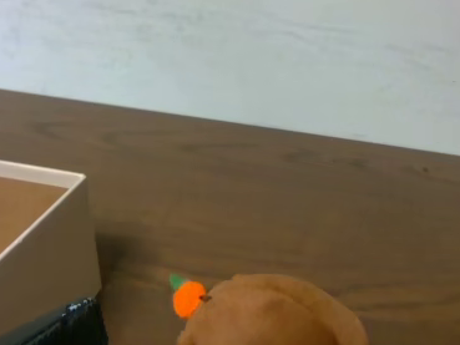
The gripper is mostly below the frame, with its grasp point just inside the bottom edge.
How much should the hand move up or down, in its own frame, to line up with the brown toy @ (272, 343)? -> Down 8.1 cm.
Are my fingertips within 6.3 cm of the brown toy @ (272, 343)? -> No.
